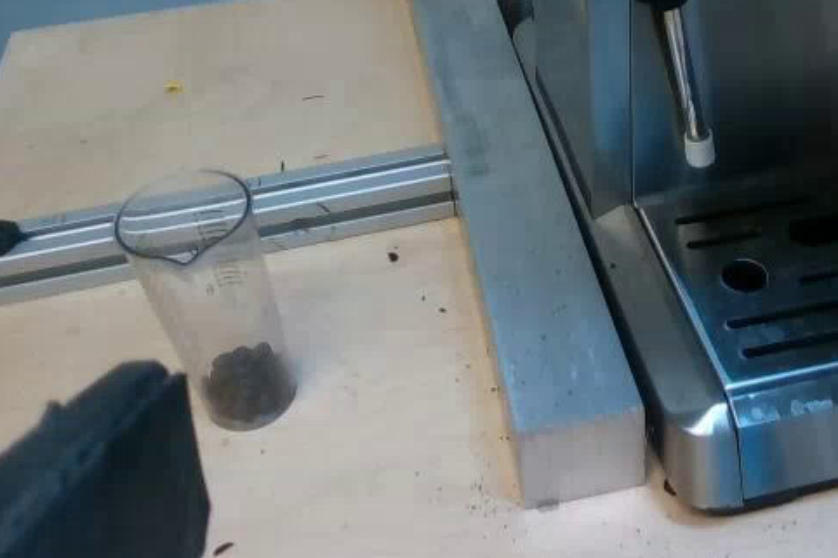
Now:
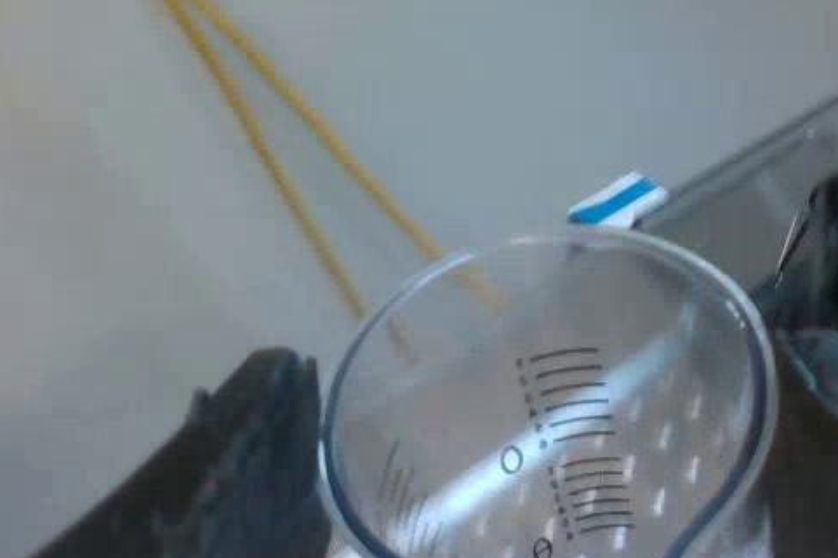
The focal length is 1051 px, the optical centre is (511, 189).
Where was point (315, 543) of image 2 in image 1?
on the gripper
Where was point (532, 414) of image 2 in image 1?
out of view
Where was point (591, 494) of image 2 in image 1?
out of view
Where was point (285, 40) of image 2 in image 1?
out of view
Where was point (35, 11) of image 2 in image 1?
out of view
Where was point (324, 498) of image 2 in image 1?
on the gripper
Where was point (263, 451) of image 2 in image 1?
on the gripper
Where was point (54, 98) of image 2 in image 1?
out of view
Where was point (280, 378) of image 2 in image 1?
on the gripper
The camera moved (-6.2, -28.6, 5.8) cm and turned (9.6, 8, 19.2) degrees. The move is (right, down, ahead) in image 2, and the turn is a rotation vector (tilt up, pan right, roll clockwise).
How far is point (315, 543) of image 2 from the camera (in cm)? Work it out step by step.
Match in image 1: it moves with the camera, so can't triangulate
Estimated depth ≈ 11.0 cm
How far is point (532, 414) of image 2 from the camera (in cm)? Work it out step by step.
Match in image 1: out of view, so can't triangulate
Estimated depth ≈ 15.5 cm
